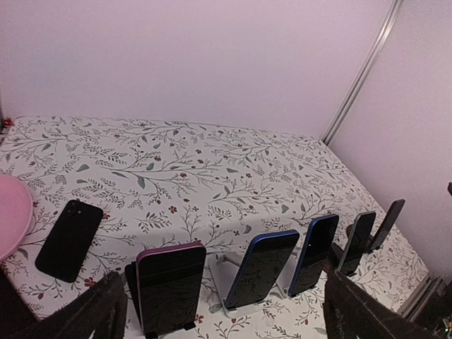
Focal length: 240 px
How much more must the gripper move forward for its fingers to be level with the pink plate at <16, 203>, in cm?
18.4

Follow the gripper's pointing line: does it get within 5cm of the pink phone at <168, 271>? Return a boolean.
False

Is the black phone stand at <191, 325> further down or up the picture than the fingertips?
Down

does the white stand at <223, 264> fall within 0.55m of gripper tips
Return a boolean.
True

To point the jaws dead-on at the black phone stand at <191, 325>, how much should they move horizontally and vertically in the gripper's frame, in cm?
left: 4.5 and down: 22.5

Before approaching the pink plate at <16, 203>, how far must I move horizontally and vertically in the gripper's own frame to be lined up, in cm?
left: 35.8 and down: 10.2

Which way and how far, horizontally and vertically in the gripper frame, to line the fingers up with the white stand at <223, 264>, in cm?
left: 0.2 and down: 22.9

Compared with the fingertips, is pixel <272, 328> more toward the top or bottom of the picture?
Bottom

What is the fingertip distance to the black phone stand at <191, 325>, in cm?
24.8

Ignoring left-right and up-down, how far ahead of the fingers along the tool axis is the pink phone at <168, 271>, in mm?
89

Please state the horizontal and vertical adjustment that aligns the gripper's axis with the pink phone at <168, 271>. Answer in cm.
left: 5.5 and down: 10.0

